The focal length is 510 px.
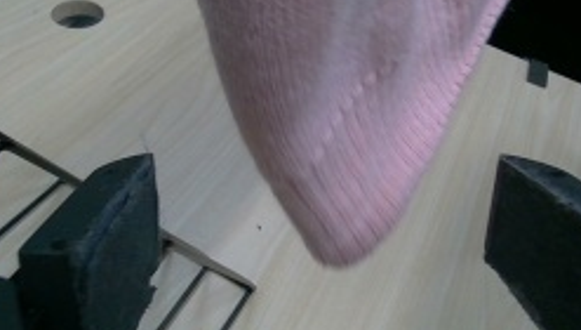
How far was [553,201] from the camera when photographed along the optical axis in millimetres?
73

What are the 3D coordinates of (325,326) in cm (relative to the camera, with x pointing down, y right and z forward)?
(10.4, 2.3, 33.1)

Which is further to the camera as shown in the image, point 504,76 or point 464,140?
point 504,76

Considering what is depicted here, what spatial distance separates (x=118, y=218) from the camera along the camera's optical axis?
3.14 inches

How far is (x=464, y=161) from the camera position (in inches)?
17.96

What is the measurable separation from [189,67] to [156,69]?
30mm

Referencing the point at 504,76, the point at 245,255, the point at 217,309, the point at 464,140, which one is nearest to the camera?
the point at 217,309

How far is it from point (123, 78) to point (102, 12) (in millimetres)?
109

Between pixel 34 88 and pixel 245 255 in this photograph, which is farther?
pixel 34 88

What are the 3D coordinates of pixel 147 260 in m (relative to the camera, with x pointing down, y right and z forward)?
(0.017, -0.026, 0.094)

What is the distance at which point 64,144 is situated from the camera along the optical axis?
1.283 feet

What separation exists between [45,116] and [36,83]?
0.04 m

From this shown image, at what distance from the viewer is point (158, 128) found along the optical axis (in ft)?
1.37

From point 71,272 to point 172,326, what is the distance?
0.862ft

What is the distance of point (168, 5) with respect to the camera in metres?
0.53

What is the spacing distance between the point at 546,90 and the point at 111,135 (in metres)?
0.45

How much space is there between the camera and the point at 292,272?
353mm

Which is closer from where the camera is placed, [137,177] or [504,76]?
[137,177]

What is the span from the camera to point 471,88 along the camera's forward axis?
1.743 feet

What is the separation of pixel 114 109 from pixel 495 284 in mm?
329

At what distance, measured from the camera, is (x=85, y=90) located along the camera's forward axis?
1.419 feet

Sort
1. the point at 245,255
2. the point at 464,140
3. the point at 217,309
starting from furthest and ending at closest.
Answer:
the point at 464,140 → the point at 245,255 → the point at 217,309

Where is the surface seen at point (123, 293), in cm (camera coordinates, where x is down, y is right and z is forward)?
(2.1, -2.7, 8.3)
